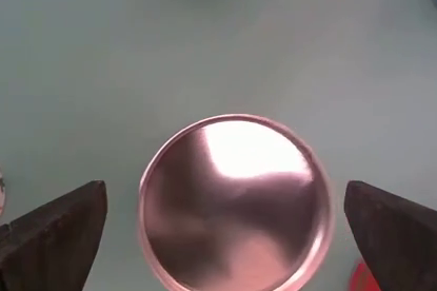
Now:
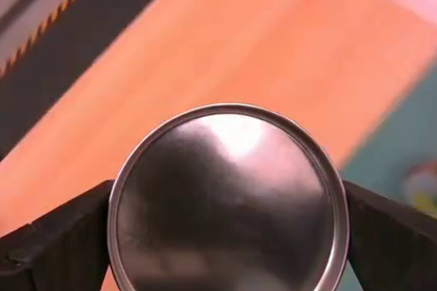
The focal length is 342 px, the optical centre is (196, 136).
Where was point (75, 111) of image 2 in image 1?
out of view
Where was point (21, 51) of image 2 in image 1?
out of view
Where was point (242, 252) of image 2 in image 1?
moved
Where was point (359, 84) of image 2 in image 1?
out of view
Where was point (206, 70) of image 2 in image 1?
out of view
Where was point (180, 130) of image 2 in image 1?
moved
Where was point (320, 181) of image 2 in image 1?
moved
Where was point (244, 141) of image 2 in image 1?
moved
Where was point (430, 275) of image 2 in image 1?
on the gripper
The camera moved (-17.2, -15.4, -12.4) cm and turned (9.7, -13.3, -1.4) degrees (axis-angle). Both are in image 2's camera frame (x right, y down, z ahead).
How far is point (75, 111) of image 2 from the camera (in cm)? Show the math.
Match in image 1: out of view, so can't triangulate
Depth ≈ 27.3 cm
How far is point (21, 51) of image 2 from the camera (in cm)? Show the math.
Match in image 1: out of view, so can't triangulate
Depth ≈ 143.2 cm
